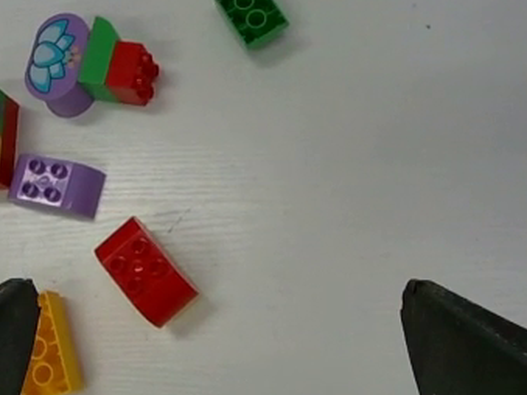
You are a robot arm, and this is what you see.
Printed on a clear overhead transparency and flipped over, which side of the green lego near [254, 14] would the small purple brick near [45, 182] show up on, right or left? Answer: Right
Bucketing x into two bins where bin 0 is the right half, which does the small purple brick near [45, 182] fall in, column 1 or column 0? Answer: Column 1
